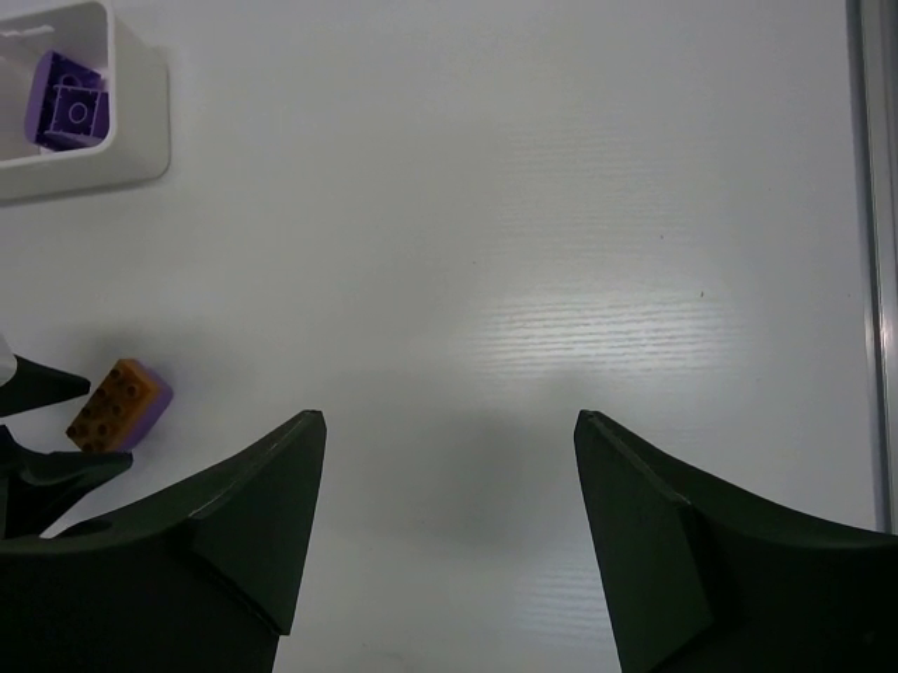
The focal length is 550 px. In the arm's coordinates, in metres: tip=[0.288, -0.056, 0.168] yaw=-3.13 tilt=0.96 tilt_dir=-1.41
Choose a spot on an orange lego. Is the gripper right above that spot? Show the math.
Orange lego: pixel (119, 404)
Spot straight below the gripper: (514, 406)
Offset right in the image ≈ -0.243 m
Offset up in the image ≈ 0.003 m
Image right, in the arm's axes = (cos(yaw), sin(yaw)) = (cos(-3.13), sin(-3.13)) = (-1.000, -0.012)
Image up, in the arm's axes = (-sin(yaw), cos(yaw)) = (0.012, -1.000)
Move = offset right * image right + offset up * image up = -0.243 * (-1.000, -0.012) + 0.003 * (0.012, -1.000) = (0.243, 0.000) m
New position = tip + move = (0.288, -0.056) + (0.243, 0.000) = (0.531, -0.056) m
Distance to move = sqrt(0.243^2 + 0.000^2) = 0.243 m
Lined up (within 0.02 m)? 0.243 >= 0.02, so no
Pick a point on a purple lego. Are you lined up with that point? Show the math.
Purple lego: pixel (66, 103)
Spot straight below the gripper: (514, 406)
Offset right in the image ≈ -0.282 m
Offset up in the image ≈ 0.196 m
Image right, in the arm's axes = (cos(yaw), sin(yaw)) = (cos(-3.13), sin(-3.13)) = (-1.000, -0.012)
Image up, in the arm's axes = (-sin(yaw), cos(yaw)) = (0.012, -1.000)
Move = offset right * image right + offset up * image up = -0.282 * (-1.000, -0.012) + 0.196 * (0.012, -1.000) = (0.284, -0.193) m
New position = tip + move = (0.288, -0.056) + (0.284, -0.193) = (0.572, -0.249) m
Distance to move = sqrt(0.284^2 + (-0.193)^2) = 0.343 m
Lined up (within 0.02 m)? 0.343 >= 0.02, so no
